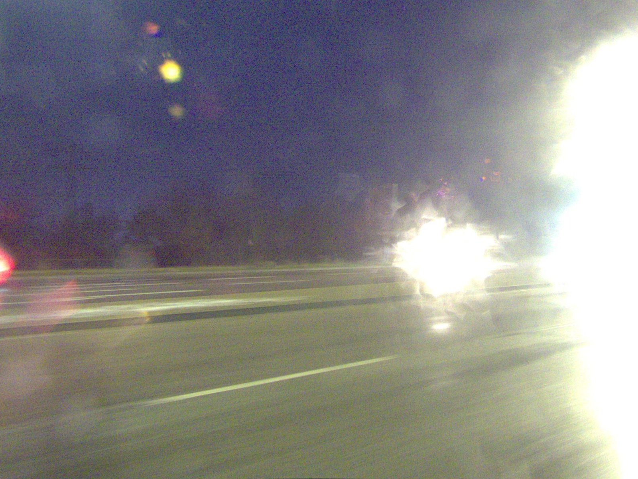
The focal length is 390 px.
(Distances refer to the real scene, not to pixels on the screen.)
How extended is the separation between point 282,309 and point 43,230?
54447mm

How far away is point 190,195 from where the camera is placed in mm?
38813

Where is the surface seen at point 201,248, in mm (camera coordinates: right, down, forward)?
(-9047, 620, 30190)

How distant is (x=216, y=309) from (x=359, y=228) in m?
30.7

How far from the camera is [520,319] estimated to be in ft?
23.4

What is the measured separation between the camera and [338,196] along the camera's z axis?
1887 inches

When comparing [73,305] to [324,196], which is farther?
[324,196]

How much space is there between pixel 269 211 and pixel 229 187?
3.91m

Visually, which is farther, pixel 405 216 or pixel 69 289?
pixel 405 216

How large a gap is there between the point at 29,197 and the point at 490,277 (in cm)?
5931

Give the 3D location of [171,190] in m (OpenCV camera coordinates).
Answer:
(-13.27, -4.25, 35.23)

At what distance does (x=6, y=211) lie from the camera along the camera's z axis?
1951 inches

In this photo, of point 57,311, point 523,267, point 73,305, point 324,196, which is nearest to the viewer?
point 57,311

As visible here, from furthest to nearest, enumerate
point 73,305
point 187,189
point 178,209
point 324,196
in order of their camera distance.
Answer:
point 324,196
point 187,189
point 178,209
point 73,305

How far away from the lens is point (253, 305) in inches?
310

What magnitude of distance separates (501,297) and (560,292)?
75.1 inches

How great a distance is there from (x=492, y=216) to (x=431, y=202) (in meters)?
7.90

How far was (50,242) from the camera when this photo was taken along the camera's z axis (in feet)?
167

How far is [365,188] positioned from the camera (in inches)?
1346

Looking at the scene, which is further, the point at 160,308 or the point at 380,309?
the point at 380,309

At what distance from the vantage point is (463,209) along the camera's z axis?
49308mm

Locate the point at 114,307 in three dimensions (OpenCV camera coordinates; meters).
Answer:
(-3.73, 1.19, 7.15)

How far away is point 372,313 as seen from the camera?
783 cm
